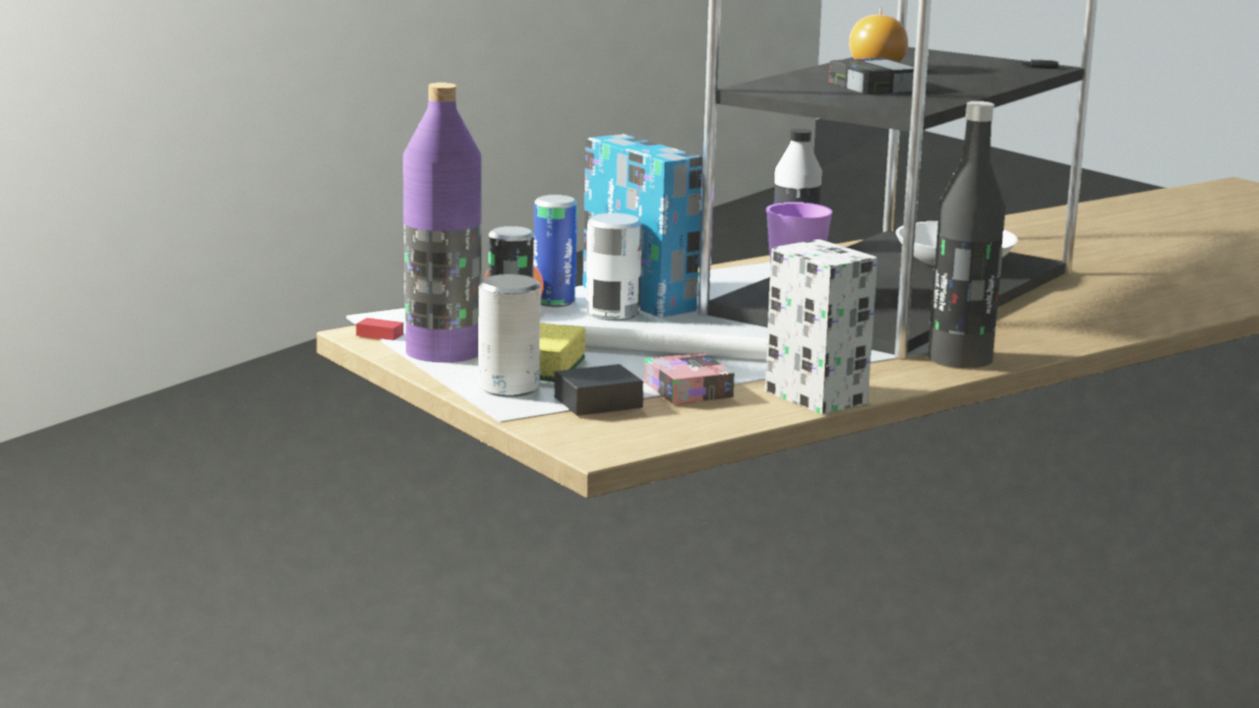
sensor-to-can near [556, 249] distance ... 2.45 metres.
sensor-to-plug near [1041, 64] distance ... 2.59 metres.
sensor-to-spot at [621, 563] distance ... 3.91 metres.
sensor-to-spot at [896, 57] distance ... 2.52 metres.
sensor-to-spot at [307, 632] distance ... 3.58 metres.
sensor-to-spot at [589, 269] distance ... 2.42 metres.
